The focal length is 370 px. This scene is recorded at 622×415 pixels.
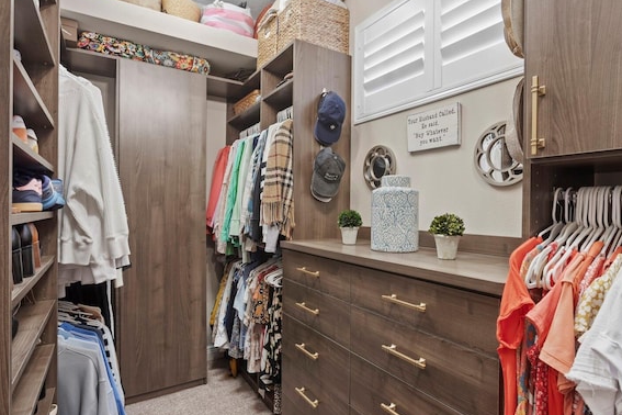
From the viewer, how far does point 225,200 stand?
8.65ft

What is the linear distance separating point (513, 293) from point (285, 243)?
47.5 inches

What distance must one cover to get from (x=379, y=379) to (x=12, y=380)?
1.01 metres

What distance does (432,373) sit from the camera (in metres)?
1.06

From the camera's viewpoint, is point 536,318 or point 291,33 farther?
point 291,33

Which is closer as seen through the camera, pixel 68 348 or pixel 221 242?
pixel 68 348

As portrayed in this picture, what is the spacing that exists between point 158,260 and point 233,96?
1469mm

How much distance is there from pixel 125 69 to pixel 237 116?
32.1 inches

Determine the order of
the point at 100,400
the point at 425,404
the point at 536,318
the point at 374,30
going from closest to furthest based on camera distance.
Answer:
1. the point at 536,318
2. the point at 425,404
3. the point at 100,400
4. the point at 374,30

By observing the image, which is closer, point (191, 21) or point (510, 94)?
point (510, 94)

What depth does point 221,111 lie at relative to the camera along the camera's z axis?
3102mm

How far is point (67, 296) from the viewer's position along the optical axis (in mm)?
2070

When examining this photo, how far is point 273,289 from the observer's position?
218 centimetres

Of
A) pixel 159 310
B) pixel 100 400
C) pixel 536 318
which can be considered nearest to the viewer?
pixel 536 318

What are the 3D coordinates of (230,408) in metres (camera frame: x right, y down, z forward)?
(-0.50, 1.25, 2.29)

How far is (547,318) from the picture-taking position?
777mm

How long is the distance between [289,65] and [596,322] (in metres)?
2.09

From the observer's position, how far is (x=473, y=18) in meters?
1.48

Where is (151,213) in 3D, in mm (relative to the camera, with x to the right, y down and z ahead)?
(-1029, 39, 2397)

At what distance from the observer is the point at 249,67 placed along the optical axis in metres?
2.86

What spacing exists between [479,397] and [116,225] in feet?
4.69

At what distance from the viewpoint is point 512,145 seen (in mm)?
1040

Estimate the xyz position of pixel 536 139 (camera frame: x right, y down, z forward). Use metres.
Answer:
(0.55, -0.16, 0.88)
